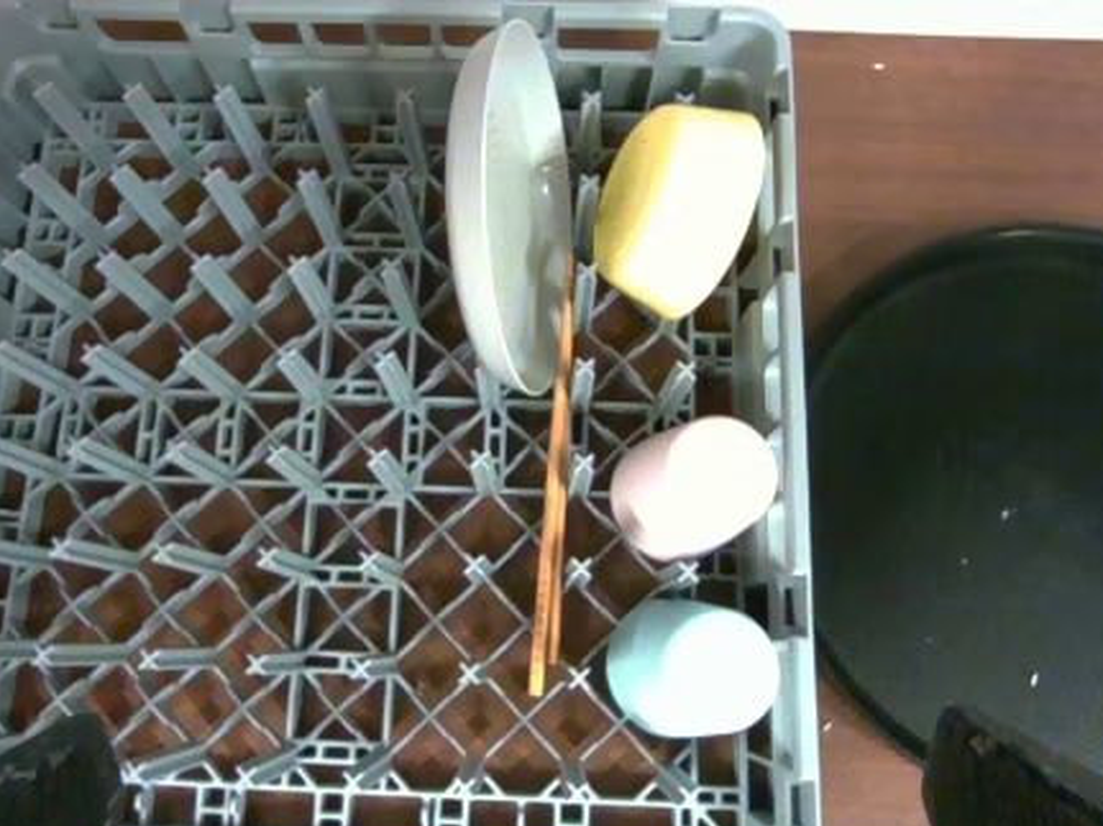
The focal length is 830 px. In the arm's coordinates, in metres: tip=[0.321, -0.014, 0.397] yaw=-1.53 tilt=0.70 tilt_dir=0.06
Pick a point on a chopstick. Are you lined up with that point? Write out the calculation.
Chopstick: at (554, 538)
Going straight down, the gripper lands at: (531, 685)
Offset right in the image ≈ 0.011 m
Offset up in the image ≈ 0.083 m
Image right, in the arm's axes = (cos(yaw), sin(yaw)) = (cos(-1.53), sin(-1.53)) = (0.041, -0.999)
Image up, in the arm's axes = (-sin(yaw), cos(yaw)) = (0.999, 0.041)
Move = offset right × image right + offset up × image up = 0.011 × (0.041, -0.999) + 0.083 × (0.999, 0.041) = (0.083, -0.008) m
Goal = tip + move = (0.321, -0.014) + (0.083, -0.008) = (0.404, -0.022) m
Distance to move = √(0.083² + (-0.008)²) = 0.083 m
Lined up (within 0.02 m)? 0.083 ≥ 0.02, so no
